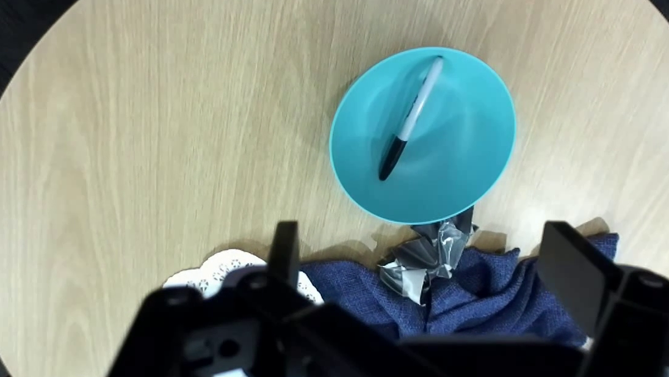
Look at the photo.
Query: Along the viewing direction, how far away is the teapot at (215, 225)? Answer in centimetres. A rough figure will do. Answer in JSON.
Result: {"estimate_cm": null}
Query: Can the camera see the table right now? Answer in JSON.
Result: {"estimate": true}
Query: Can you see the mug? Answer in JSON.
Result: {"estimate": false}
